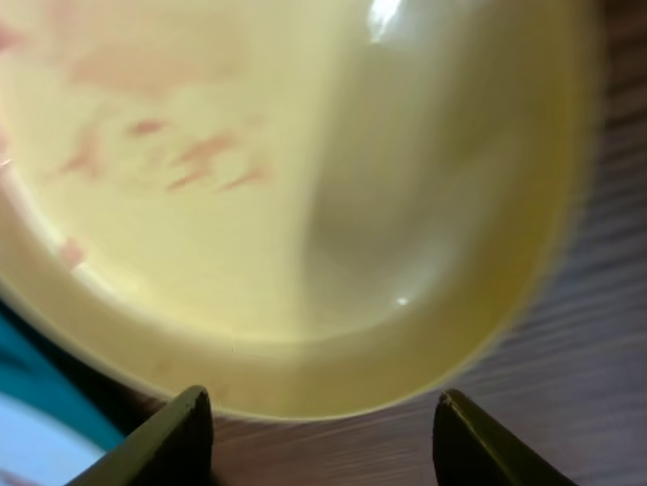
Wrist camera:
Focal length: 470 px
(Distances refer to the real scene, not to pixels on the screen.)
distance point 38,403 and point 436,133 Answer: Approx. 8.7 inches.
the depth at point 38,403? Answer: Approx. 8.9 inches.
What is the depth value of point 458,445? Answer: Approx. 3.1 inches.
